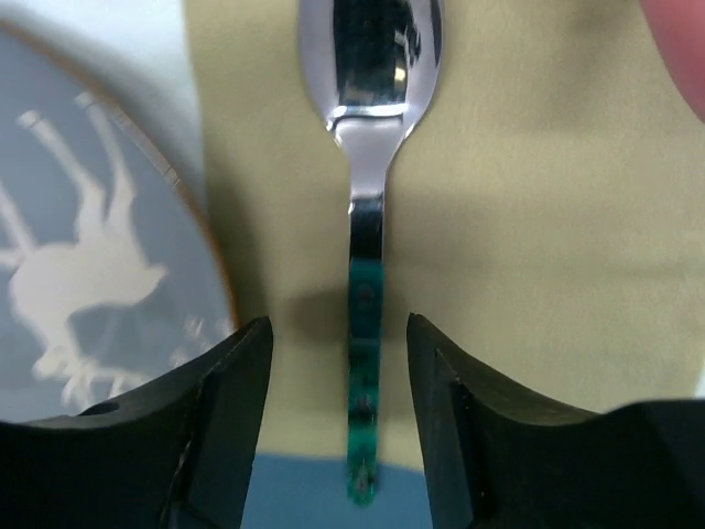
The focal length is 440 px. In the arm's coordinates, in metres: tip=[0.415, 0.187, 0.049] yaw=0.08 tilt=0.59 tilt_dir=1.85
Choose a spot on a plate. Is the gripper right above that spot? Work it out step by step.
Plate: pixel (116, 294)
Going straight down, the gripper lands at: (343, 313)
Offset right in the image ≈ -0.089 m
Offset up in the image ≈ 0.005 m
Image right, in the arm's axes = (cos(yaw), sin(yaw)) = (cos(0.08), sin(0.08)) = (0.997, 0.080)
Image up, in the arm's axes = (-sin(yaw), cos(yaw)) = (-0.080, 0.997)
Move = offset right × image right + offset up × image up = -0.089 × (0.997, 0.080) + 0.005 × (-0.080, 0.997) = (-0.089, -0.002) m
Goal = tip + move = (0.415, 0.187) + (-0.089, -0.002) = (0.326, 0.185) m
Distance to move = √((-0.089)² + (-0.002)²) = 0.089 m
Lined up (within 0.02 m)? 0.089 ≥ 0.02, so no
